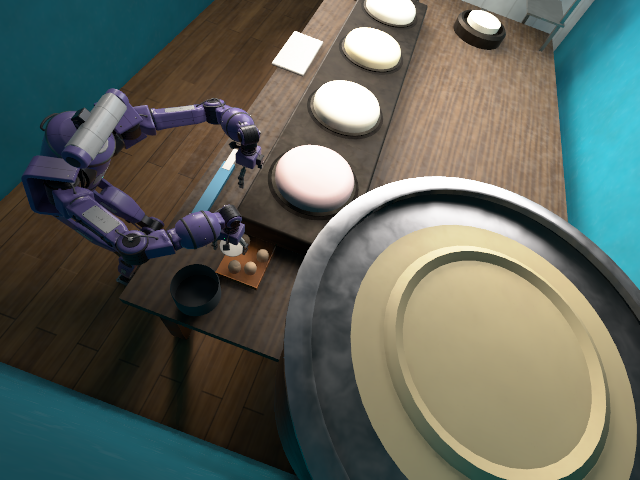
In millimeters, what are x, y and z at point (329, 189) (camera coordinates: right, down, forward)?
(44, -236, 1635)

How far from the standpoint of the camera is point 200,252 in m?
1.592

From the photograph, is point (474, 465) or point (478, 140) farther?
point (478, 140)

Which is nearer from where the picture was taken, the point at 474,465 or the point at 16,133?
the point at 474,465

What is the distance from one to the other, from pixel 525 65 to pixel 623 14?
0.773 metres

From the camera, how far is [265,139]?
2.007 m

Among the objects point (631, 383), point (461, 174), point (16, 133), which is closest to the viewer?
point (631, 383)

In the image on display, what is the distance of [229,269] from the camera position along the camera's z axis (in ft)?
5.077

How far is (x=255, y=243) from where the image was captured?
5.456 ft

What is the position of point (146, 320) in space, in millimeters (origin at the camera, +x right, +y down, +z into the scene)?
(-1081, 502, 2182)

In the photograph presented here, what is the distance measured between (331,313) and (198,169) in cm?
239.6

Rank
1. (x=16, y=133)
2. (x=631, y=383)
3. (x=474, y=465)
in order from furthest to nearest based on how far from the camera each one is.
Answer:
1. (x=16, y=133)
2. (x=631, y=383)
3. (x=474, y=465)

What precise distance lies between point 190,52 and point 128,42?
0.651 m

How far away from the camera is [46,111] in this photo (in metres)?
2.474

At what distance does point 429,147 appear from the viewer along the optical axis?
7.329 feet

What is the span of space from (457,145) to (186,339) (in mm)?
2123

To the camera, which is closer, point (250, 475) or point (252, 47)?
point (250, 475)

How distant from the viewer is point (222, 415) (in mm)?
2005

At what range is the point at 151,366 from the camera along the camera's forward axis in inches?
81.16

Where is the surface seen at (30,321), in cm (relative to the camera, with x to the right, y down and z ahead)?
(-170.3, 47.9, 206.1)

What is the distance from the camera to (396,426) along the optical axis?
0.679m

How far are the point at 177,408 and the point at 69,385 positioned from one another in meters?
0.601

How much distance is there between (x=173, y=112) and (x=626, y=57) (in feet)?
10.398
